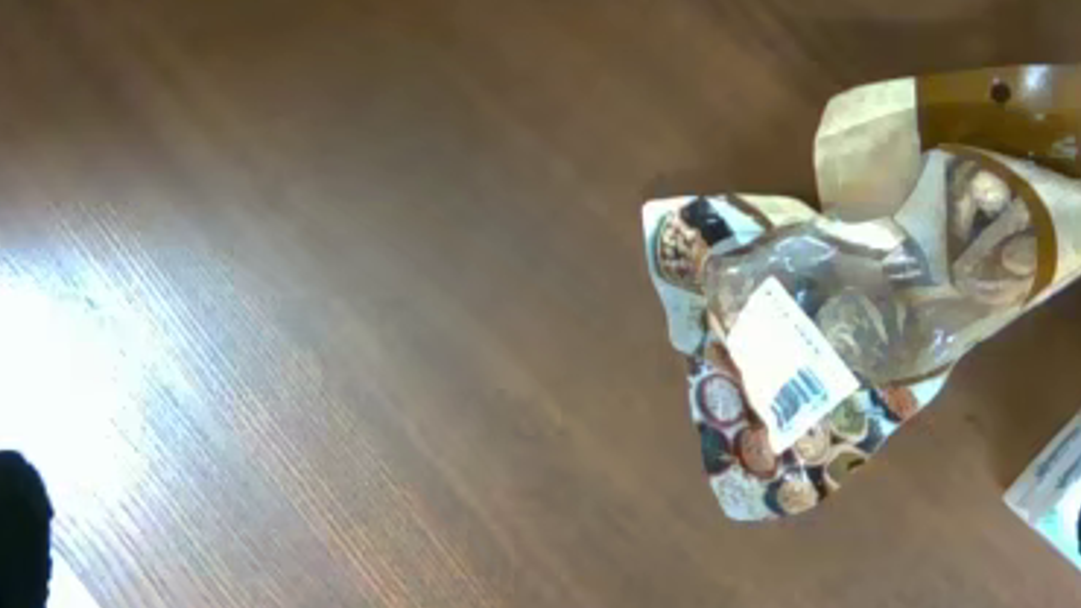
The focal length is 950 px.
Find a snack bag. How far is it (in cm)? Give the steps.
Position in the image: (1000, 168)
Edges: (852, 92), (988, 334)
Apparent size = √((988 − 852)² + (334 − 92)²) = 278 px
Real size ≈ 10.5 cm
Distance from the camera = focal length × real size / apparent size = 950 × 10.5 / 278 = 35.9 cm
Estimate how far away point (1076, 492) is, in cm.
31.9
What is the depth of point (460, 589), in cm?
39.6
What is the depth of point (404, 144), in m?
0.437
